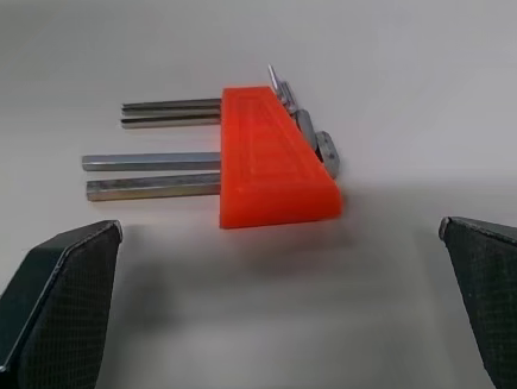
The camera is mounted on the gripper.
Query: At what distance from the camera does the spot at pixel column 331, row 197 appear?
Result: about 0.111 meters
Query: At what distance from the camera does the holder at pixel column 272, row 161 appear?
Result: about 0.113 meters
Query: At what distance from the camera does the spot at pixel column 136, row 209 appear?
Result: about 0.111 meters
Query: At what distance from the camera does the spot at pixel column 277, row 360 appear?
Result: about 0.093 meters
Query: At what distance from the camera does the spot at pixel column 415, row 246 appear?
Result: about 0.114 meters
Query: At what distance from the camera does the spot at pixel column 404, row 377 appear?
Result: about 0.093 meters
